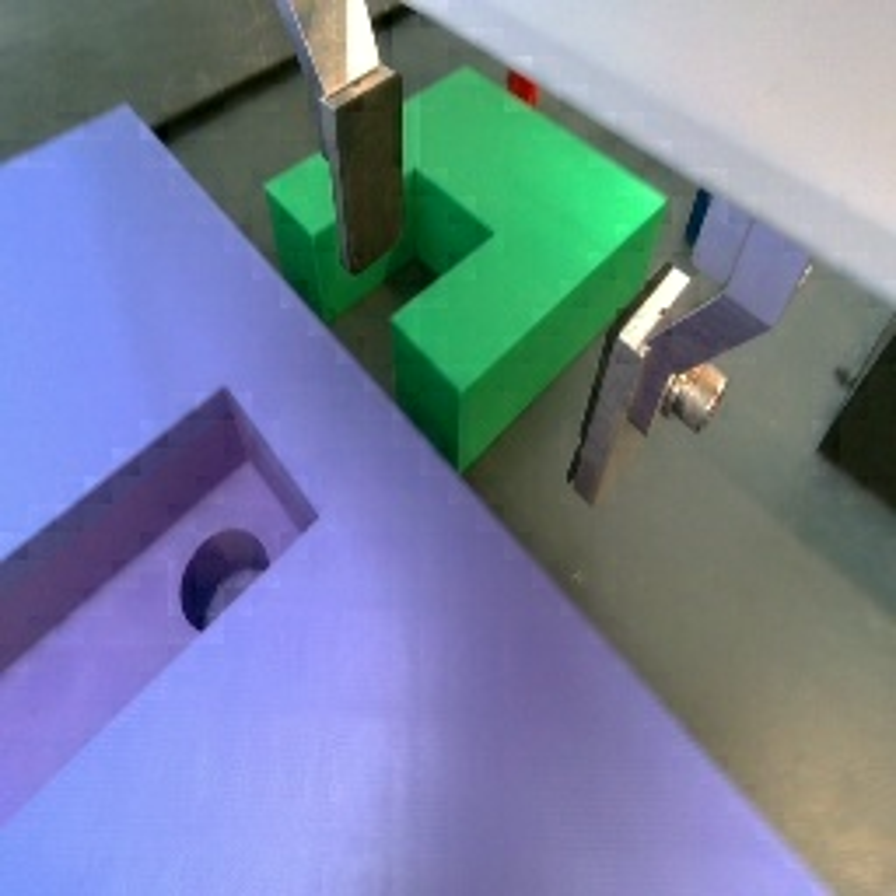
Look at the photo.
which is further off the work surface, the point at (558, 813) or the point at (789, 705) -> The point at (558, 813)
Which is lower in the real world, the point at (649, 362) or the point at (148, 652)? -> The point at (148, 652)
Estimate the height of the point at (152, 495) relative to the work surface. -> ~4.4 cm
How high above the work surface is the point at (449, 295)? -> ~2.9 cm
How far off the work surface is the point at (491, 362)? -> ~3.0 cm
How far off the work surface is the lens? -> ~14.0 cm
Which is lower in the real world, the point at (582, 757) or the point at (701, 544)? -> The point at (701, 544)
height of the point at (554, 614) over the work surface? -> ~5.4 cm
